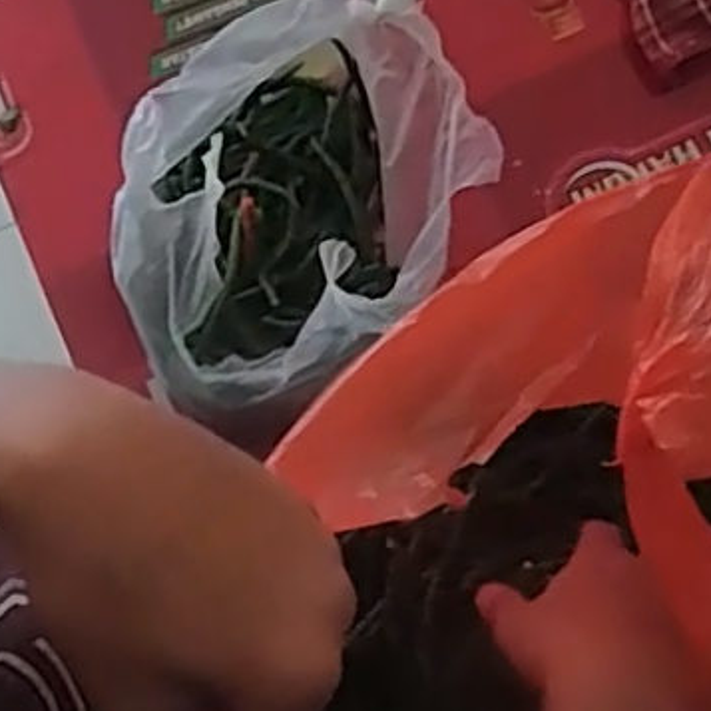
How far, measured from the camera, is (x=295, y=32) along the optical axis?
0.655 meters

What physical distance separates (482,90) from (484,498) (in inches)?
13.44

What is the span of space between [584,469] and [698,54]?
0.352 metres

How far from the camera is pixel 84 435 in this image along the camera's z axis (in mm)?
303

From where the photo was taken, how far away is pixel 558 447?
624 millimetres

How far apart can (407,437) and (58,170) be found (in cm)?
54.2

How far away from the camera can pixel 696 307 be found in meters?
0.345

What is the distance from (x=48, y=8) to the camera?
837 mm

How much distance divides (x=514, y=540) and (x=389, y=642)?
87mm

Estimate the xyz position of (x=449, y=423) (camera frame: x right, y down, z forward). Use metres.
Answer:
(0.036, 0.026, 0.424)

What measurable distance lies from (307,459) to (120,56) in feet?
1.785

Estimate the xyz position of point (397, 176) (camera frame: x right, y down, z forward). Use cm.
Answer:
(2.7, -11.2, 69.2)

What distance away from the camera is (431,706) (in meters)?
0.580

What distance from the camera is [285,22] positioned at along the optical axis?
648 mm

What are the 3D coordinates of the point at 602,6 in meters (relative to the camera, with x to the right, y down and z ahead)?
(0.184, -0.259, 0.813)

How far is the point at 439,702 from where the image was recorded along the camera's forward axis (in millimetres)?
580

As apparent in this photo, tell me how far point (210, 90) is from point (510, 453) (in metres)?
0.279

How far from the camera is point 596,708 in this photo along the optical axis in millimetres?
426
